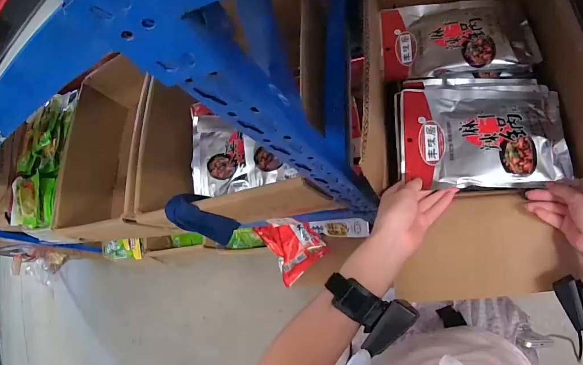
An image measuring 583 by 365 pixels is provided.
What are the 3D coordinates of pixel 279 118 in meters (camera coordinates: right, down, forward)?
(-0.011, -0.054, 0.296)

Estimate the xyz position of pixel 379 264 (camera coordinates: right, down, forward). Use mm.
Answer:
(90, 85, 349)

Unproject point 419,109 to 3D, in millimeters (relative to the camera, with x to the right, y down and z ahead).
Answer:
(182, -109, 481)

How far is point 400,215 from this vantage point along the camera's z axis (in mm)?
367

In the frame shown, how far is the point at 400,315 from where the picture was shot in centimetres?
33.3

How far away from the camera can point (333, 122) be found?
501mm

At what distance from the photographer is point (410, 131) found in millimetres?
471

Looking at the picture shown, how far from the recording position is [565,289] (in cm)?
30.6

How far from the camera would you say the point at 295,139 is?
34.1 centimetres

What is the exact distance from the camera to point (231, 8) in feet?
0.646

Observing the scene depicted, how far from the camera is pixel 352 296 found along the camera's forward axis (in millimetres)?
345

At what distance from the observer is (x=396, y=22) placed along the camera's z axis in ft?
1.810
